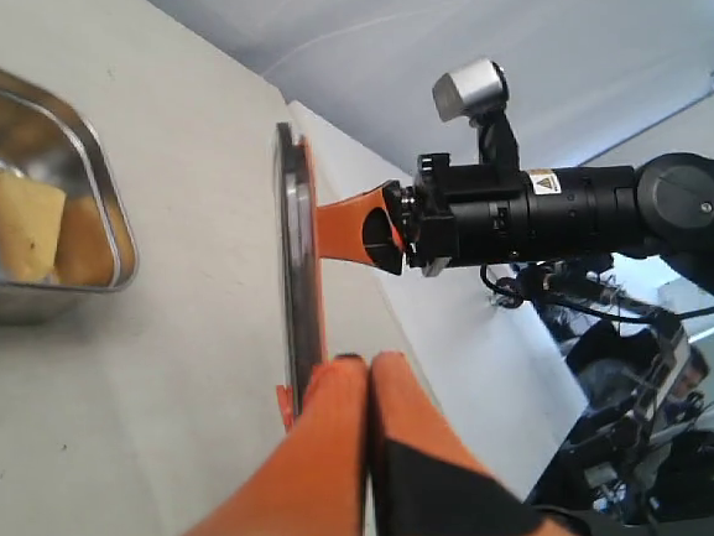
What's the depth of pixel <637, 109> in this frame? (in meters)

1.874 meters

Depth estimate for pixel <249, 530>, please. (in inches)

2.6 inches

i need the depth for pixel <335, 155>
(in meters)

1.159 meters

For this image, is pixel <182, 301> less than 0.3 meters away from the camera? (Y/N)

N

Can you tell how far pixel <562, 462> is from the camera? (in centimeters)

163.2 centimeters

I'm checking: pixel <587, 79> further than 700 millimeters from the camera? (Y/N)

Y

